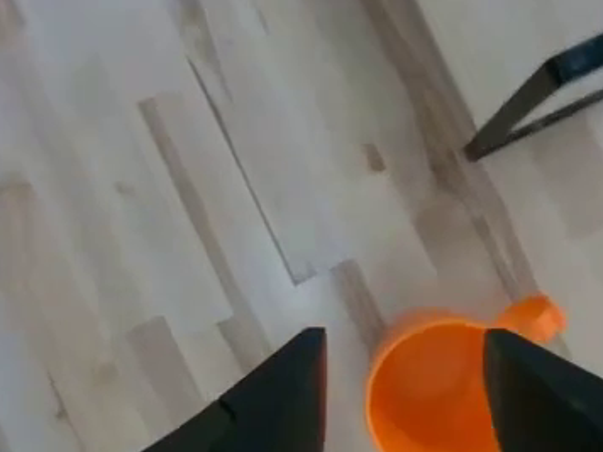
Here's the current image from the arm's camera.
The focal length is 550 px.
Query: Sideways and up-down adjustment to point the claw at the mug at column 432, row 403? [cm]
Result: right by 3.1, then down by 15.9
